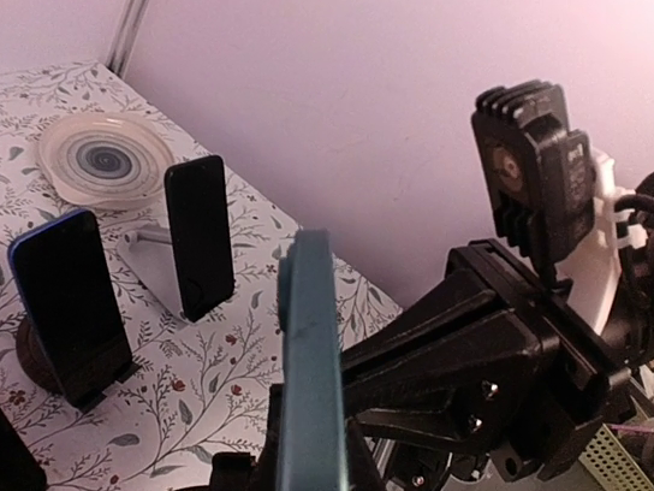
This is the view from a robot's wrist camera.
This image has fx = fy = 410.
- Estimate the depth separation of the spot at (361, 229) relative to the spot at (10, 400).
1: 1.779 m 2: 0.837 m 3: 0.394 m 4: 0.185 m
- 3: 0.394 m
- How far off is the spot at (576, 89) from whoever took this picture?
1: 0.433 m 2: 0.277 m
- 1: 0.433 m
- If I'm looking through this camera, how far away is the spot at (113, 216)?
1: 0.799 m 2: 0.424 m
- 2: 0.424 m
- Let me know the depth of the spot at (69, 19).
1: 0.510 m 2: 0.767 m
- 1: 0.510 m
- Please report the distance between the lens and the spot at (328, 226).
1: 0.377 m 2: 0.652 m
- 2: 0.652 m
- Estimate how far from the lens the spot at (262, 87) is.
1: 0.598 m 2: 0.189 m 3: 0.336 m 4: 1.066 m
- 1: 0.598 m
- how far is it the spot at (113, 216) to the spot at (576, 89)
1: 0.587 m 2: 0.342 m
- 1: 0.587 m
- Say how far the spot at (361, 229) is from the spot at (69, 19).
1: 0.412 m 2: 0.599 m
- 2: 0.599 m
